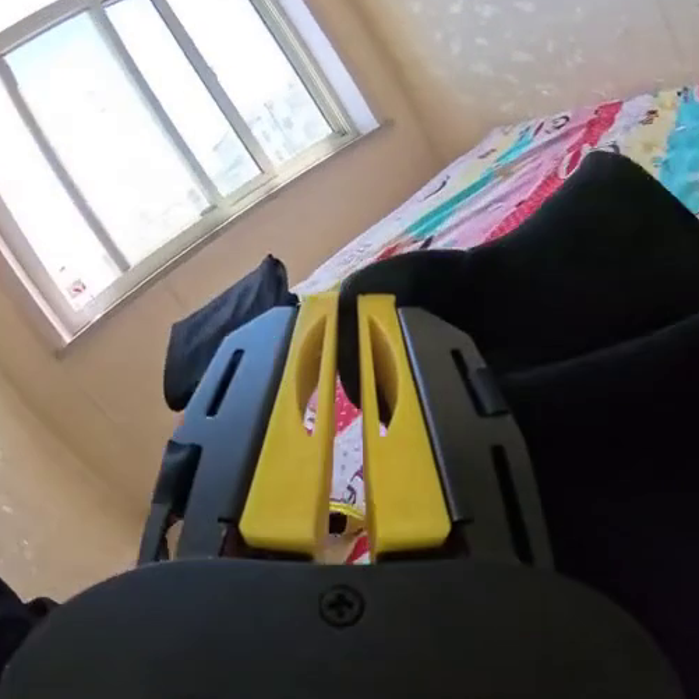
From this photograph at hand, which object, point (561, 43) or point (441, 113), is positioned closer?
point (561, 43)

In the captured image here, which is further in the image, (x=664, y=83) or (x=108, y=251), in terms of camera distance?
(x=108, y=251)

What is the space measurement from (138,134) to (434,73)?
1466 mm

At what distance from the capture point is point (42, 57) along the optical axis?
3.670 feet

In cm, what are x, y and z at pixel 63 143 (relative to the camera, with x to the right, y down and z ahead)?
(-126.9, -87.4, 128.8)

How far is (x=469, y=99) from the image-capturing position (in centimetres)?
160.7

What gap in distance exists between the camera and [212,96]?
5.019 ft

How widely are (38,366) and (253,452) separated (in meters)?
1.81

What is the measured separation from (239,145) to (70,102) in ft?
2.77

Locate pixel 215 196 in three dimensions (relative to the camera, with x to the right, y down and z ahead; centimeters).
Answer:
(-62.6, -70.3, 166.0)

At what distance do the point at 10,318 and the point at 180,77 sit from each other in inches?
52.09

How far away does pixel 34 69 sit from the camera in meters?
1.11

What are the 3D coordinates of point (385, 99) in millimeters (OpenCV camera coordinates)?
(193, -1277, 1751)

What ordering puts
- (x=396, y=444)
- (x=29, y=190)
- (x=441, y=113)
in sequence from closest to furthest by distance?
1. (x=396, y=444)
2. (x=29, y=190)
3. (x=441, y=113)

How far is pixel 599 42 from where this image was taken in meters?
0.97

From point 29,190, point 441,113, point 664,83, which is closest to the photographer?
point 664,83

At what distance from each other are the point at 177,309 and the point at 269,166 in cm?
81.6

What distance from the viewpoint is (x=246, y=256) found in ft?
5.39

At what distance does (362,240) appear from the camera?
4.247ft

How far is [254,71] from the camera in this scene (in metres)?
1.61

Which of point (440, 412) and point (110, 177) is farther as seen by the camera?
point (110, 177)

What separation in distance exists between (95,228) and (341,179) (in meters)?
1.16

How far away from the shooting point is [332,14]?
1490 mm
